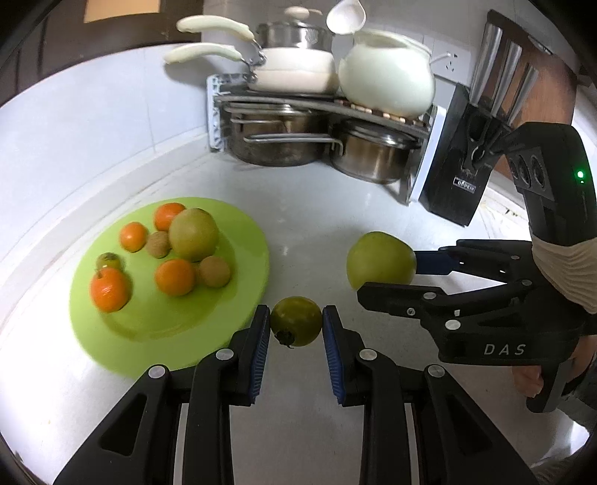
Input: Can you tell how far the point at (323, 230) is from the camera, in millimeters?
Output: Looks like 270 millimeters.
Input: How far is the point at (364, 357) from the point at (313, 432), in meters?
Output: The distance is about 0.096 meters.
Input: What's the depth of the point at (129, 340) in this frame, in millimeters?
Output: The point at (129, 340) sits about 138 millimeters away.
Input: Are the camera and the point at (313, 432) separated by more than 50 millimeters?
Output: yes
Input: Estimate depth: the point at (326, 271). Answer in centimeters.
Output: Depth: 22.5 centimeters.
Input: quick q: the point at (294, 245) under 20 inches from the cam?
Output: yes
